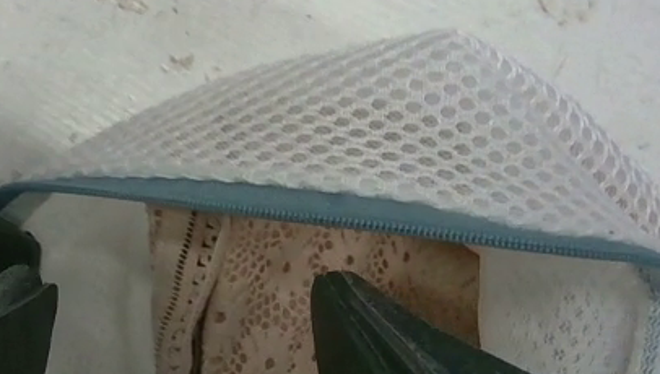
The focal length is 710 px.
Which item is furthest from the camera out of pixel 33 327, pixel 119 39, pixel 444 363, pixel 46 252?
pixel 119 39

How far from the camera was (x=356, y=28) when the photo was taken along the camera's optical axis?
0.812ft

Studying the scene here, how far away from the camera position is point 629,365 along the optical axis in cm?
17.6

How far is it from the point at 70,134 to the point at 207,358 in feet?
0.332

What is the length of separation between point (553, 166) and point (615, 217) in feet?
0.054

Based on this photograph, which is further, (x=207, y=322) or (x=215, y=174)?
(x=207, y=322)

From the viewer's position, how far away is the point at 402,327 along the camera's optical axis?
4.28 inches

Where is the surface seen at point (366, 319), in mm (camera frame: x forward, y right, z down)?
(112, 5, 20)

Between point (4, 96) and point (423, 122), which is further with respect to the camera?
point (4, 96)

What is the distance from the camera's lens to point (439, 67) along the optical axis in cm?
14.7

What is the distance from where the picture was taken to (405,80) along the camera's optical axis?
0.482 ft

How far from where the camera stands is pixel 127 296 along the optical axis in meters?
0.214

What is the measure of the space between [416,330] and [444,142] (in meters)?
0.049

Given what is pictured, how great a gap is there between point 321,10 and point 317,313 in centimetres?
13.4

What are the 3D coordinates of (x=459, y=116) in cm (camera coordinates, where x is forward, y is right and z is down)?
(14.6, 2.4, -1.4)

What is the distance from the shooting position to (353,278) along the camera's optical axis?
13.5 centimetres

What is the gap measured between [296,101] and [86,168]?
0.050 m

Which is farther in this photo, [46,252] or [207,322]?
[46,252]

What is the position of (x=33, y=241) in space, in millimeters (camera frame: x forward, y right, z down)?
(185, -82, 15)

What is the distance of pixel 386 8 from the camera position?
0.250 metres

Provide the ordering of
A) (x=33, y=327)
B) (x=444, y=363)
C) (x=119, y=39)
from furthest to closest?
1. (x=119, y=39)
2. (x=33, y=327)
3. (x=444, y=363)

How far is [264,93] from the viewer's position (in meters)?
0.151

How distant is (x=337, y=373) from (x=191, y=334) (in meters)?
0.053
